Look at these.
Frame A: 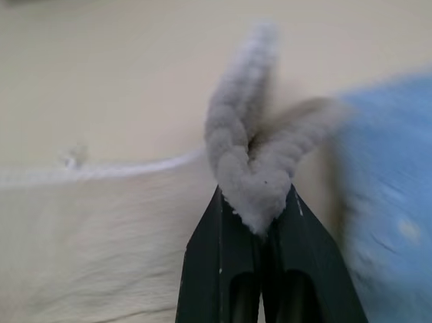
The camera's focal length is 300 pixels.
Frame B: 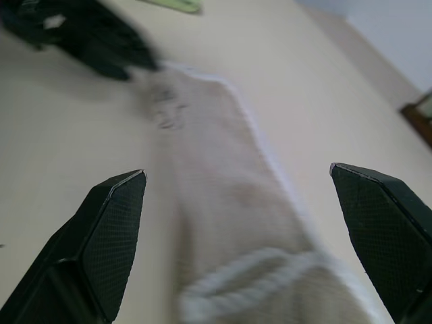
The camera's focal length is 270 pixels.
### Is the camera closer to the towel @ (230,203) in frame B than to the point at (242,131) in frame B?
Yes

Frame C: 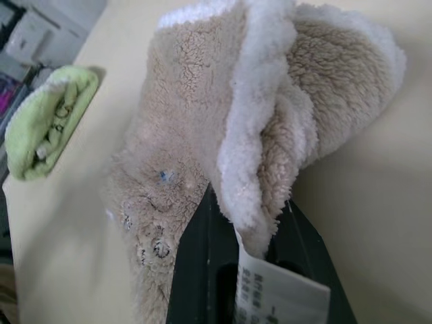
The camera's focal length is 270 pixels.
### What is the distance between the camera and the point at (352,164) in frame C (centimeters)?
8.7

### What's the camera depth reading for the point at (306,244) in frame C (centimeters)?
6.2

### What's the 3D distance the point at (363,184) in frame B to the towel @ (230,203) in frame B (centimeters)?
12.0

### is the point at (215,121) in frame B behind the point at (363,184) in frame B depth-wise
Yes

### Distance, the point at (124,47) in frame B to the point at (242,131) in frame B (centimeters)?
12.5

